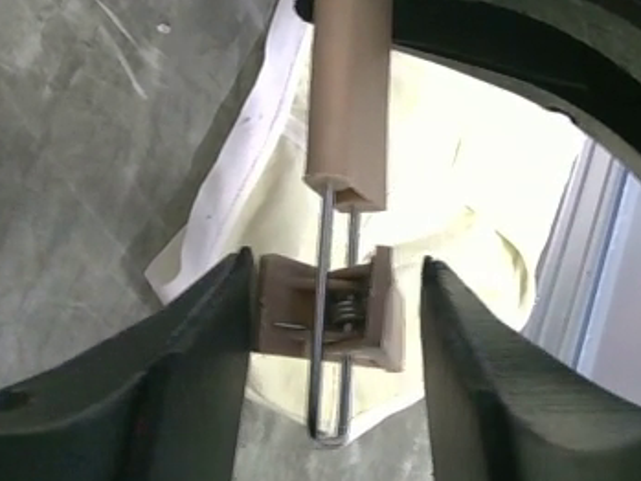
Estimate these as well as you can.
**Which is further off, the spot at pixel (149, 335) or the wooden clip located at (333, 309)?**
The wooden clip located at (333, 309).

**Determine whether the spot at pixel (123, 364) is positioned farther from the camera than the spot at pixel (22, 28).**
No.

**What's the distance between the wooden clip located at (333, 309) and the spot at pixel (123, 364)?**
3 in.

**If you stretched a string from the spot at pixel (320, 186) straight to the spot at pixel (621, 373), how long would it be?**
16 in.

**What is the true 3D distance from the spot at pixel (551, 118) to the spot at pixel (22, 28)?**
11 in.

